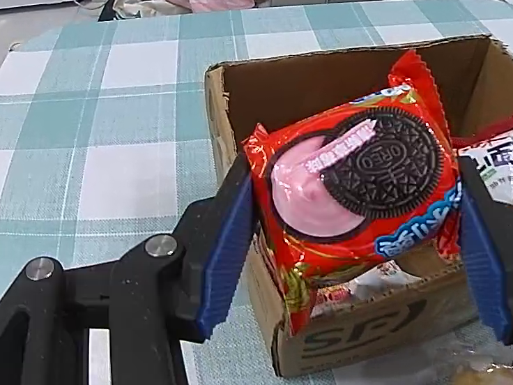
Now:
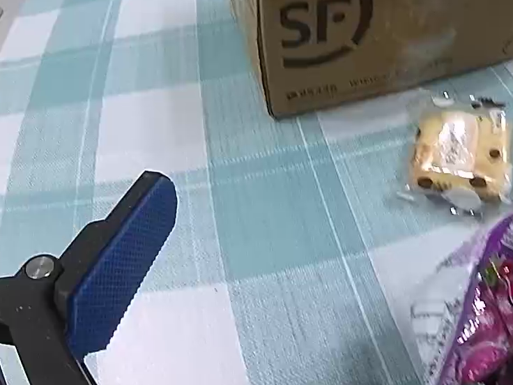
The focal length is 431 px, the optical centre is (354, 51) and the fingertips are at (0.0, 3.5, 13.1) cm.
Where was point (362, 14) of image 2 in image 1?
[408, 315]
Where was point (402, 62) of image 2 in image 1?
[437, 325]
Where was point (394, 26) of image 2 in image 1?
[441, 311]
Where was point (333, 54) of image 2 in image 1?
[363, 342]
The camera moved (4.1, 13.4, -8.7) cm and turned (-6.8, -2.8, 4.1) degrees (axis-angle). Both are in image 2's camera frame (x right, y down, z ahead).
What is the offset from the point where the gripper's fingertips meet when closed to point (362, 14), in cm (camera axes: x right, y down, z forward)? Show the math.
Match in image 1: (408, 315)
Lens distortion: too large to triangulate
Depth ≈ 28.9 cm
Right of the camera = (x - centre x) * depth / focal length = (362 - 354) * 28.9 / 431 = 0.5 cm
Down from the camera = (y - centre y) * depth / focal length = (14 - 51) * 28.9 / 431 = -2.5 cm
Offset = (right, down, depth) - fingertips = (0.5, -2.5, 28.9) - (0.0, 3.5, 13.1) = (0.5, -6.0, 15.8) cm
Is that point where the fingertips would close? no
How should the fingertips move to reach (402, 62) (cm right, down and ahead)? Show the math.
Match in image 1: (437, 325)
Lens distortion: too large to triangulate
Depth ≈ 33.5 cm
Right of the camera = (x - centre x) * depth / focal length = (402 - 354) * 33.5 / 431 = 3.7 cm
Down from the camera = (y - centre y) * depth / focal length = (62 - 51) * 33.5 / 431 = 0.9 cm
Offset = (right, down, depth) - fingertips = (3.7, 0.9, 33.5) - (0.0, 3.5, 13.1) = (3.7, -2.6, 20.4) cm
Is that point where the fingertips would close? no
